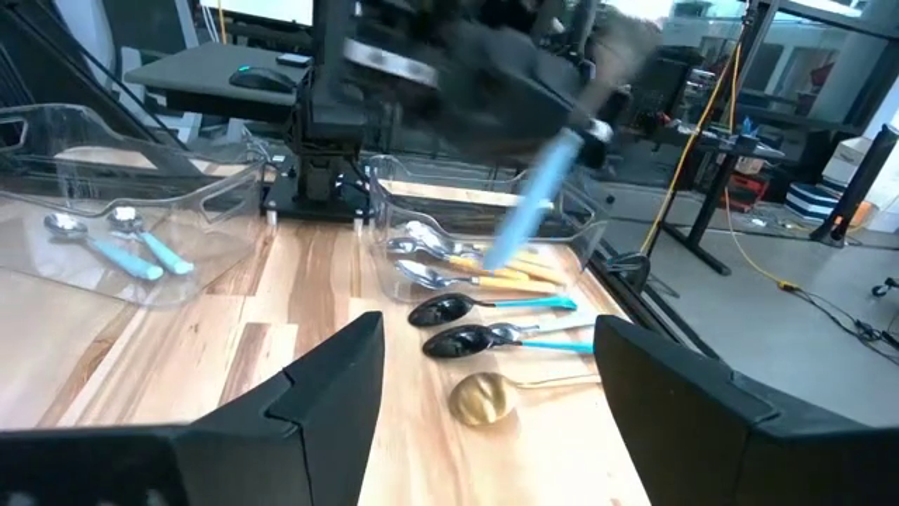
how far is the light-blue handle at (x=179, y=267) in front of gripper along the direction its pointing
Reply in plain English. Roughly 11.3 in.
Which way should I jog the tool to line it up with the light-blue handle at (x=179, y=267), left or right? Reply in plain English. It's left for the light-blue handle at (x=179, y=267).
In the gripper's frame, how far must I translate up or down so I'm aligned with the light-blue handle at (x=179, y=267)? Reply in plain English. Shift 4.1 in down.
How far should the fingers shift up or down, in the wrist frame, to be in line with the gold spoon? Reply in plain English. 7.4 in down relative to the gripper axis.
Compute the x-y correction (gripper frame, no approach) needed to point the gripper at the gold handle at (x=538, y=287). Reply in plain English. Move the gripper 3.3 in to the right and 6.9 in down.
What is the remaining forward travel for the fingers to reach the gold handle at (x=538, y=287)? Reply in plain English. 15.6 in or so.
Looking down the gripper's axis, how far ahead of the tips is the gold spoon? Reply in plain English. 8.4 in or so.
